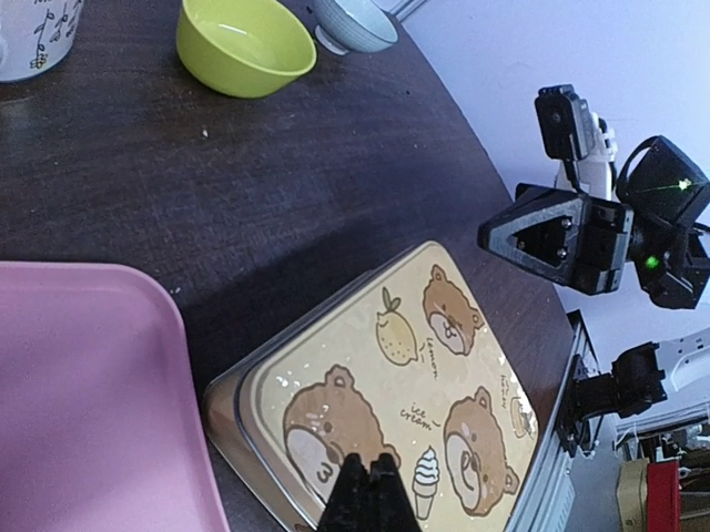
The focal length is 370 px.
Q1. For this image, determine the depth of the point at (377,319).
A1. 7.4 in

Q2. Next, the distance between the point at (493,247) and the point at (377,319).
A2. 3.6 in

Q3. what depth is the point at (195,237) at
A3. 7.7 in

Q4. Tell me the distance from the camera to the point at (450,140).
A4. 20.0 in

Q5. What distance separates the point at (457,31) from the camera?
A5. 24.1 in

